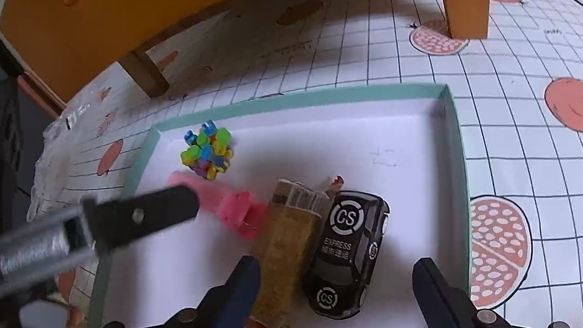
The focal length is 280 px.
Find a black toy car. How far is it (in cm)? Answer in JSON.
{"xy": [351, 252], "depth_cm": 13.8}
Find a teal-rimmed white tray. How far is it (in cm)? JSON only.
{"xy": [457, 157], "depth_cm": 15.5}
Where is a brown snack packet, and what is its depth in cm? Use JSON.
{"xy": [288, 248], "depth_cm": 15.2}
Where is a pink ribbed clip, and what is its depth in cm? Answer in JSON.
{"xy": [240, 212], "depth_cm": 16.8}
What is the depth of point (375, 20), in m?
0.29
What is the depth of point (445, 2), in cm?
20.4
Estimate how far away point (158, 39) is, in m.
0.27
